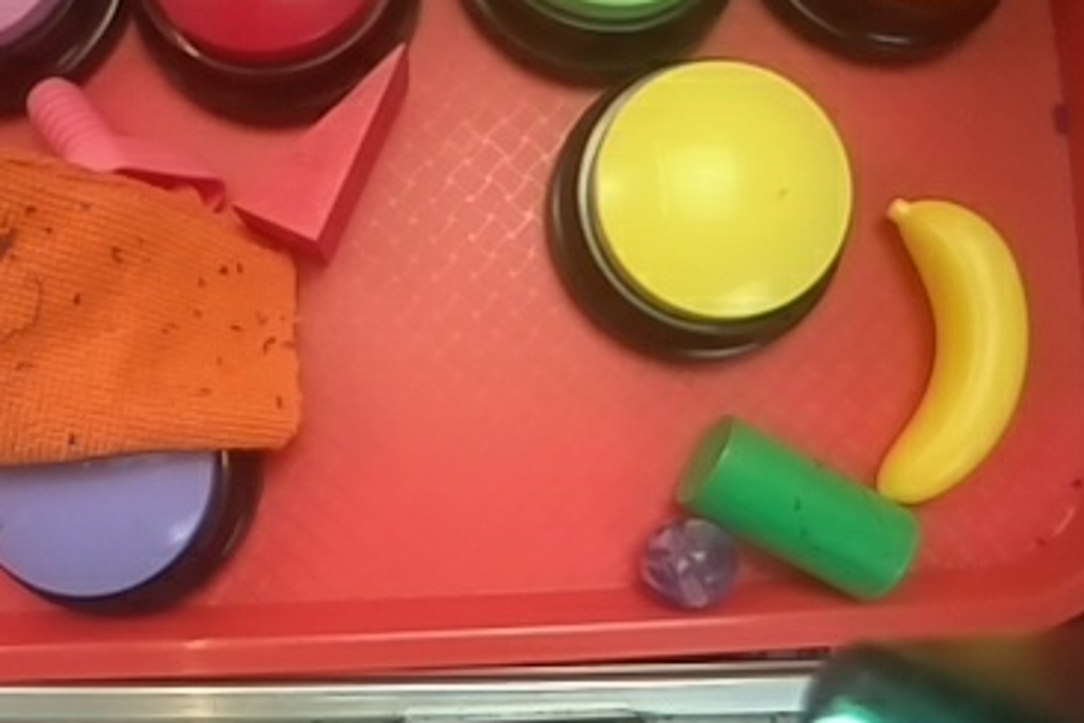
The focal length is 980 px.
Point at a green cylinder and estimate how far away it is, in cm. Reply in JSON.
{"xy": [801, 508], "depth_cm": 26.7}
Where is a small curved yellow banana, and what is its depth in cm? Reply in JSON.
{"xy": [961, 345], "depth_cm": 27.6}
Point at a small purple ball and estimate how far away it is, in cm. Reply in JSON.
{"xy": [685, 561], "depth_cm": 27.3}
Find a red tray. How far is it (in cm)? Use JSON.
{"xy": [484, 614], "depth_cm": 28.4}
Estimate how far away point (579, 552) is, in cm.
29.2
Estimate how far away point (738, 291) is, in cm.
26.2
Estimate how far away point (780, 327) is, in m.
0.279
